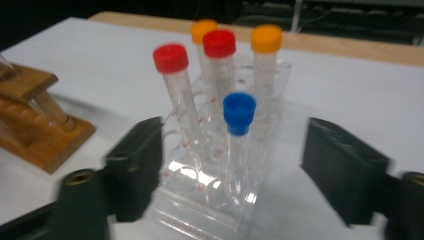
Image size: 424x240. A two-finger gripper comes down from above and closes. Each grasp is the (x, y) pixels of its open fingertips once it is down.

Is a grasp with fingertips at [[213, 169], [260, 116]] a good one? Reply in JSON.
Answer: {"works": true}

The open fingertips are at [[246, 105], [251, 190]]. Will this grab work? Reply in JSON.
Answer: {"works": true}

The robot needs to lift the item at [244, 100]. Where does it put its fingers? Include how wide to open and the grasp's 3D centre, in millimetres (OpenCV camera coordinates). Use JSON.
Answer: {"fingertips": [[207, 142], [275, 139]], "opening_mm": 39, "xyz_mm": [17, 12, 127]}

